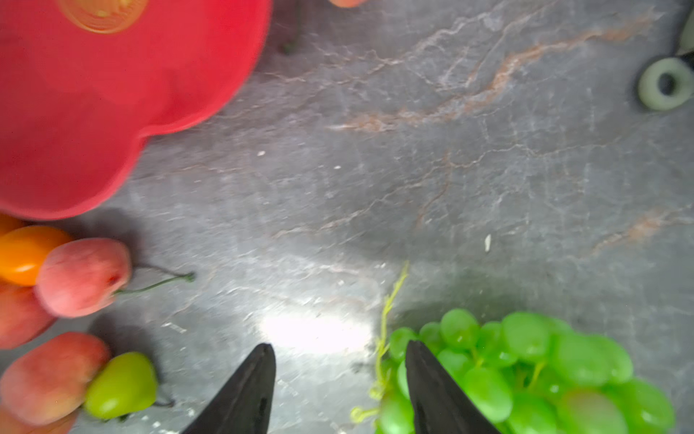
If I push the peach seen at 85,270 from its left side, will it move away from the centre or toward the centre of the photo?
=> toward the centre
Would it be wrong to say the part of the red scalloped fruit bowl seen at 116,71 is in the right half of the picture?
=> yes
Which direction, right or left, would you tug the gold emblem to get it farther from the middle of the image?
=> left
